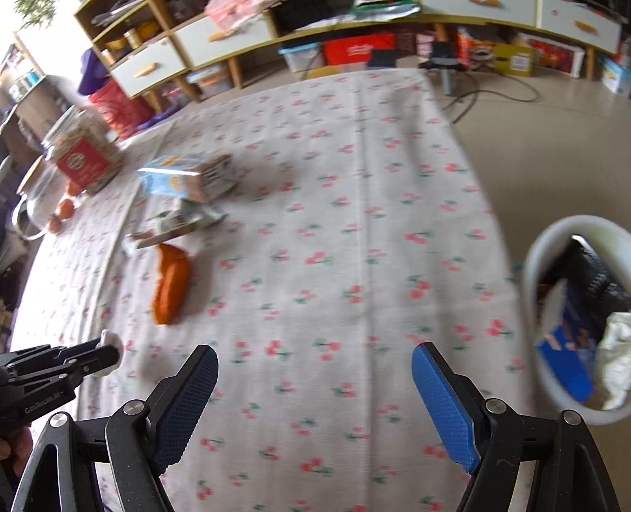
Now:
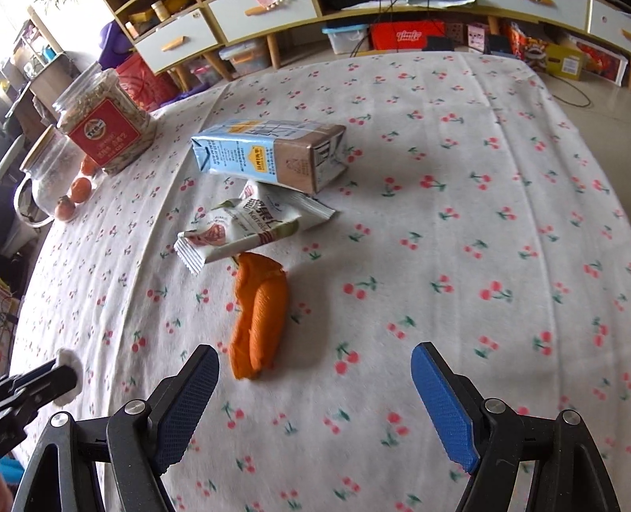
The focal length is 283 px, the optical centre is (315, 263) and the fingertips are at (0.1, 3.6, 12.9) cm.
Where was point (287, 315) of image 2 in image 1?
[187, 283]
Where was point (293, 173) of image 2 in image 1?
[194, 191]
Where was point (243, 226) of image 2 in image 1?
[168, 227]
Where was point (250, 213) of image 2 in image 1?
[172, 219]
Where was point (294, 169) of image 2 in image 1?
[194, 188]
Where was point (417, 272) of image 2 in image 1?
[266, 249]
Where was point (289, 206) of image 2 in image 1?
[197, 213]
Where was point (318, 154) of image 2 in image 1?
[206, 177]
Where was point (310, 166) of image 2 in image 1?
[200, 186]
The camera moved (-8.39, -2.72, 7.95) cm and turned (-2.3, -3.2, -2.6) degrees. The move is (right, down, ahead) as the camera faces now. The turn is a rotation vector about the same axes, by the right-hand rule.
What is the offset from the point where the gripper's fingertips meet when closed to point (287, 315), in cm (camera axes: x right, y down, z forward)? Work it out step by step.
Match in image 1: (187, 283)
Lens distortion: too large to triangulate
Depth by eye ≈ 15.9 cm
Right of the camera = (x - centre x) × depth / focal length = (287 - 315) × 15.9 / 283 = -1.6 cm
Down from the camera = (y - centre y) × depth / focal length = (315 - 263) × 15.9 / 283 = 2.9 cm
Offset = (right, down, depth) - fingertips = (-1.6, 2.9, 15.9) - (0.1, 3.6, 12.9) = (-1.7, -0.7, 3.0) cm
Would closing now pinch that exact spot? no
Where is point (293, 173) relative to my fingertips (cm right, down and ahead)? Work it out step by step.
Match in image 1: (194, 191)
Lens distortion: too large to triangulate
Depth by eye ≈ 16.7 cm
Right of the camera ≈ -1.4 cm
Down from the camera ≈ -5.6 cm
Offset = (right, down, depth) - fingertips = (-1.4, -5.6, 16.7) - (0.1, 3.6, 12.9) = (-1.5, -9.2, 3.8) cm
Would closing now pinch that exact spot? no
